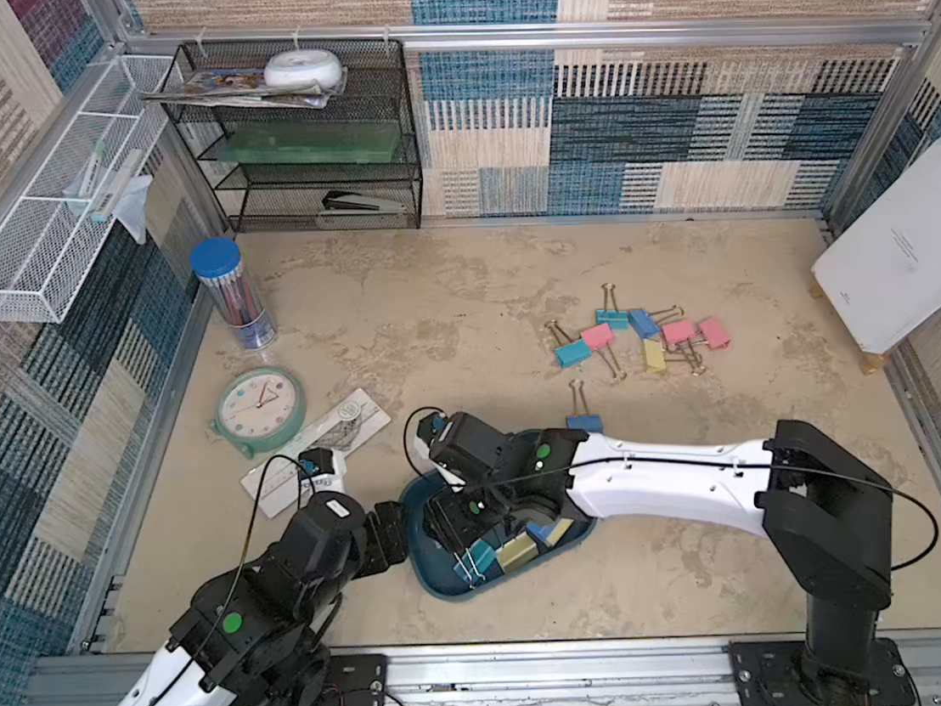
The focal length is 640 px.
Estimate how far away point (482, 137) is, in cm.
112.8
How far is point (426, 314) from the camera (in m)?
1.097
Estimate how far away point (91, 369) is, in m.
0.882
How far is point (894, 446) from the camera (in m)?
0.943
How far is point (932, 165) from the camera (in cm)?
89.8
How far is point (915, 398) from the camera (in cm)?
103.6
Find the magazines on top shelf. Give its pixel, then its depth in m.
(285, 81), 0.885 m
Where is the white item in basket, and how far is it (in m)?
(130, 209), 0.791 m
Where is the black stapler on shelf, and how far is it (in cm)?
(335, 200), 112.3 cm
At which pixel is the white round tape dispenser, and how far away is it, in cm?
(295, 68), 91.4 cm
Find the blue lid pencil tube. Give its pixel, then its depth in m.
(217, 263), 0.914 m
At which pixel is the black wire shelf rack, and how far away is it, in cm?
(301, 132), 108.5 cm
